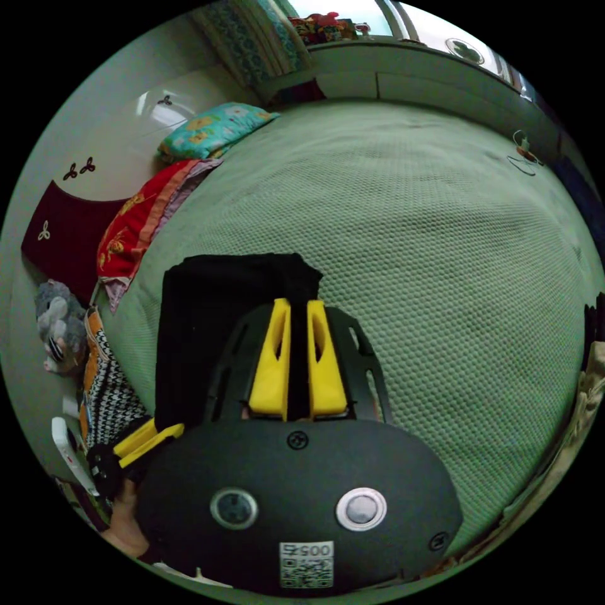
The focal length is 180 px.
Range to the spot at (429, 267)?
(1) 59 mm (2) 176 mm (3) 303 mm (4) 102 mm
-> (2)
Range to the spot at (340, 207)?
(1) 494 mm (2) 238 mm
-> (2)
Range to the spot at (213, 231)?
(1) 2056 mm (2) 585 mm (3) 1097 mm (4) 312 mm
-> (4)
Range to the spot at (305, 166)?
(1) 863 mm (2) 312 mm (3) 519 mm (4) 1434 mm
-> (2)
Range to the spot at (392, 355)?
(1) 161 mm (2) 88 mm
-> (1)
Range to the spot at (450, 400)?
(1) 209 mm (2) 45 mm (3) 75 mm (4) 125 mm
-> (4)
